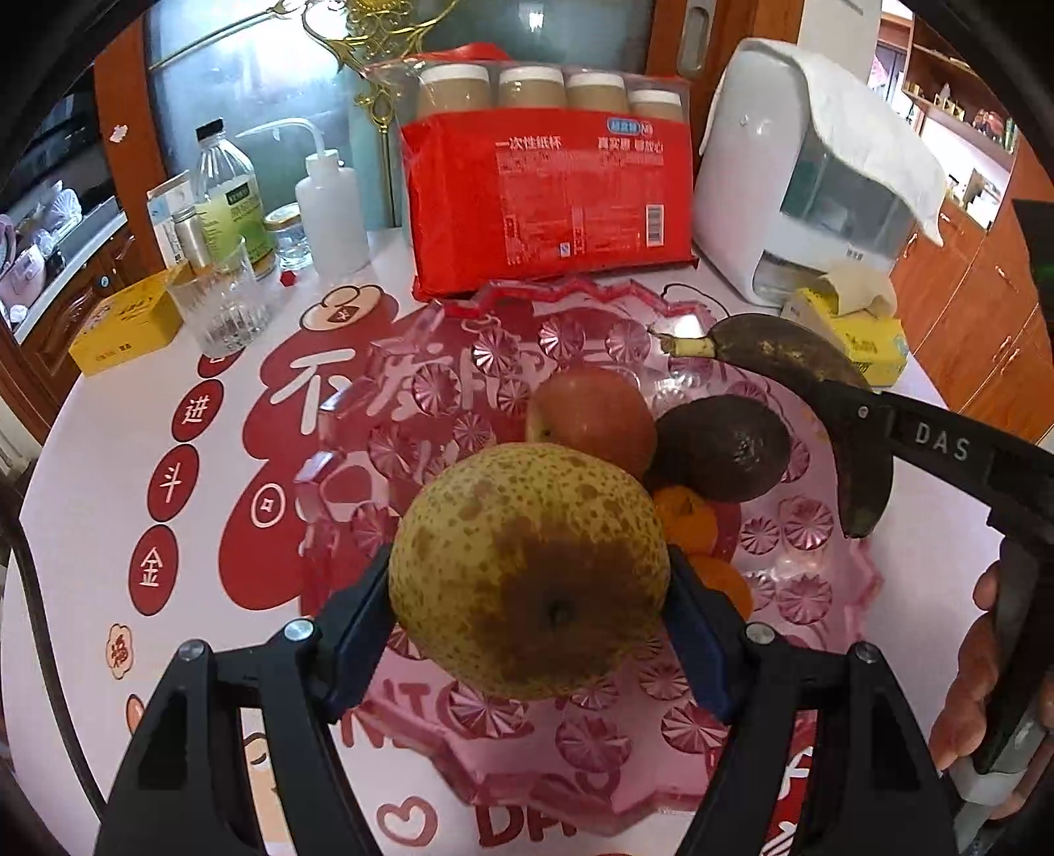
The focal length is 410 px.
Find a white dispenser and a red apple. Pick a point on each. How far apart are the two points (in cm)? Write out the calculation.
White dispenser: at (804, 191), depth ≈ 24.4 cm
Red apple: at (590, 415), depth ≈ 18.7 cm
Difference across the image ≈ 30.9 cm
Depth difference = 24.4 - 18.7 = 5.7 cm
Straight-line distance = √(difference across the image² + depth difference²) = √(30.9² + 5.7²) = 31.4 cm
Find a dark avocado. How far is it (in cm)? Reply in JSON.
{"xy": [722, 445], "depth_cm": 17.9}
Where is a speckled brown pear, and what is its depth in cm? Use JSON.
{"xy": [527, 567], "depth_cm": 7.5}
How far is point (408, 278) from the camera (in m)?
0.345
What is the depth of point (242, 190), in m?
0.266
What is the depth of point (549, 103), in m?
0.235
